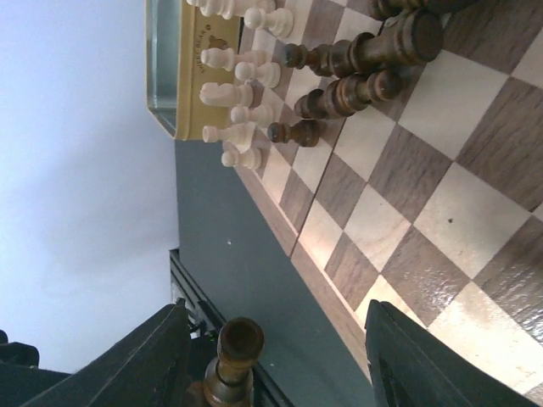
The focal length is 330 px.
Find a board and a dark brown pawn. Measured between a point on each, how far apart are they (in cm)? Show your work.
Board: at (411, 209), depth ~ 13.5 cm
Dark brown pawn: at (351, 93), depth ~ 13.9 cm
Offset in the image plane ~ 5.4 cm
Depth offset = 13.9 - 13.5 = 0.4 cm
Total distance = sqrt(offset in the image plane**2 + depth offset**2) = sqrt(5.4**2 + 0.4**2) = 5.4 cm
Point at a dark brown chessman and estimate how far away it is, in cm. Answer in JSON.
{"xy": [413, 41], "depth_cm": 11.0}
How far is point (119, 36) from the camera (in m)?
0.577
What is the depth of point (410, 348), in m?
0.066
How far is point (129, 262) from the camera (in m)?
0.661
